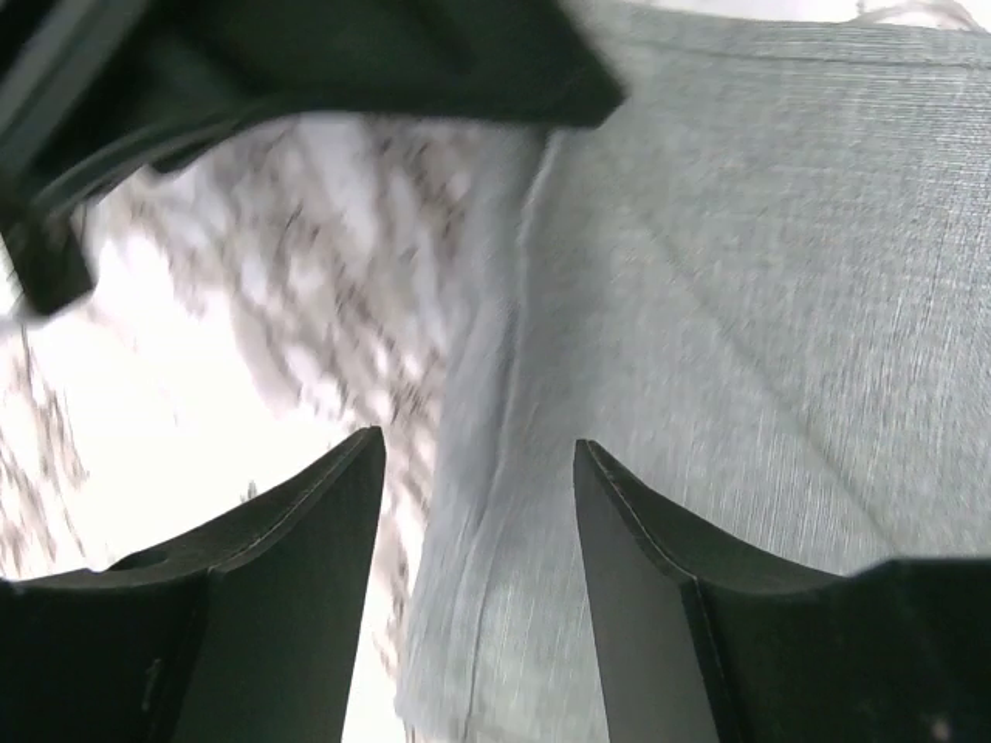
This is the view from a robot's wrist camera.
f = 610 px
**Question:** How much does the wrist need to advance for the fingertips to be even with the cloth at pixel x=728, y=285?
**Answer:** 2.3 in ahead.

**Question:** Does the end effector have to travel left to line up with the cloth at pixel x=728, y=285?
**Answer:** no

